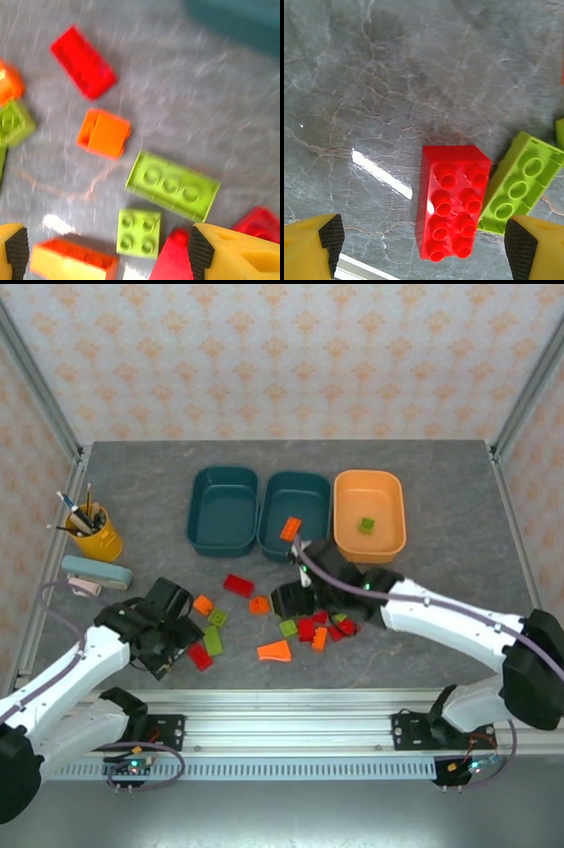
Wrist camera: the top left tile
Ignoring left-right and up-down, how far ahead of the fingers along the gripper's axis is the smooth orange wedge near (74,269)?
About 6.0 centimetres.
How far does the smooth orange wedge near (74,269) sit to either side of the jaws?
It comes to 2.5 centimetres to the left.
